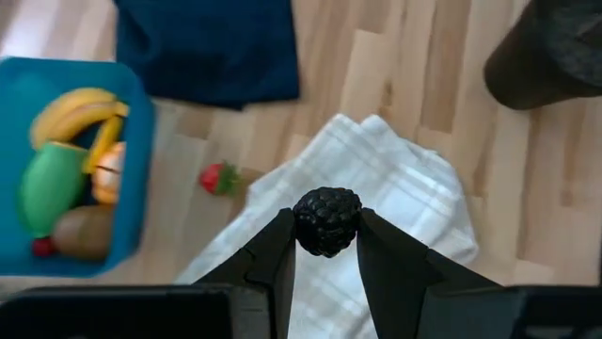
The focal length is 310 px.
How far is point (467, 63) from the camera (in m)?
0.364
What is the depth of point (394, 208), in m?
0.309
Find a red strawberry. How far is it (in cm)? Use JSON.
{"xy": [216, 177], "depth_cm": 29.5}
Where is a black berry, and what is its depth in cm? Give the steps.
Pixel: (327, 221)
Opposite edges: (324, 256), (328, 187)
Apparent size = sqrt((328 - 324)**2 + (256 - 187)**2) = 69 px
Physical size ~ 2.3 cm
Distance from the camera = focal length * physical size / apparent size = 310 * 2.3 / 69 = 10.3 cm
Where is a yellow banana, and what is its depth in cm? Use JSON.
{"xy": [70, 106], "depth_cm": 29.6}
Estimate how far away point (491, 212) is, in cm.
33.4
